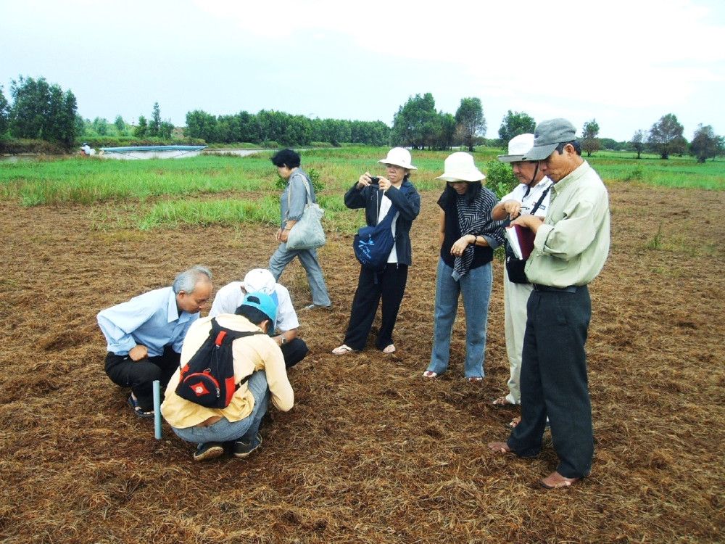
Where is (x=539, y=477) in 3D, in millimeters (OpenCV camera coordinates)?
(918, 1065, 2600)

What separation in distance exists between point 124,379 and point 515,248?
240 cm

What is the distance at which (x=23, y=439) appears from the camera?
2.85 meters

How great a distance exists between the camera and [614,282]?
648 centimetres

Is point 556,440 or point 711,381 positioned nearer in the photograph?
point 556,440

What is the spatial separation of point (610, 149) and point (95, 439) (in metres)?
74.3

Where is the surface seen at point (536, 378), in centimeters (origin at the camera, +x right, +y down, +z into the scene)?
(90, 55, 258)

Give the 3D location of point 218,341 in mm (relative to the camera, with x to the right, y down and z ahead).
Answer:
(-699, 336, 2438)

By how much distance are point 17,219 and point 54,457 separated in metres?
8.62

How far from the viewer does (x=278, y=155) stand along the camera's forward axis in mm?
4809

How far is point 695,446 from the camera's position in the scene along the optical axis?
2939 mm

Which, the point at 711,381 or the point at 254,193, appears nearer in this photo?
the point at 711,381

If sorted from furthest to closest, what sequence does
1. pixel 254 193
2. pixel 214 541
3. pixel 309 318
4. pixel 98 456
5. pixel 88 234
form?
1. pixel 254 193
2. pixel 88 234
3. pixel 309 318
4. pixel 98 456
5. pixel 214 541

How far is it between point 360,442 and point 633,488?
143cm

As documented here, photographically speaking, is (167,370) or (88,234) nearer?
(167,370)

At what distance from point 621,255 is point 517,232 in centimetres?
645

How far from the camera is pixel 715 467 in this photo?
2.72 m

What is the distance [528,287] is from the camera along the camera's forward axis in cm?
298

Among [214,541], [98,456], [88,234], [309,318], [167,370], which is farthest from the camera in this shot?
[88,234]

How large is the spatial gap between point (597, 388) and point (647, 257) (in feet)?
17.0

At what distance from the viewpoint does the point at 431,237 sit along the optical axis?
30.3 ft

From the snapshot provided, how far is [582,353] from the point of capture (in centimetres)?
237

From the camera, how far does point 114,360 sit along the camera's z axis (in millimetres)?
3098
